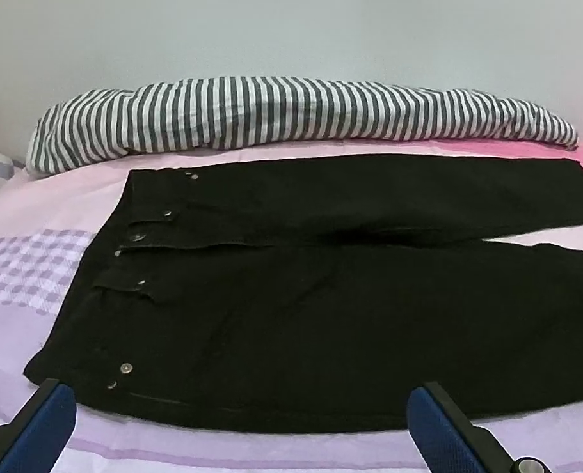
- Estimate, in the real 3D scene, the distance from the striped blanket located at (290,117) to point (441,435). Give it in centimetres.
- 54.2 centimetres
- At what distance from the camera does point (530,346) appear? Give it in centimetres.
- 29.0 centimetres
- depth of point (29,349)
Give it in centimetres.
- 29.6 centimetres
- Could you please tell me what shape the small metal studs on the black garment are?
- Small and round
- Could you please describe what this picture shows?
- A pair of black trousers lies spread out on a pastel-coloured bed in front of a long striped cushion or rolled blanket, with two blue and black gripper fingers at the bottom edge.
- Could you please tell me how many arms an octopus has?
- An octopus has eight arms.
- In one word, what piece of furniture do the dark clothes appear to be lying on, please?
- Bed
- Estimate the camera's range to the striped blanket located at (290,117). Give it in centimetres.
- 57.6 centimetres
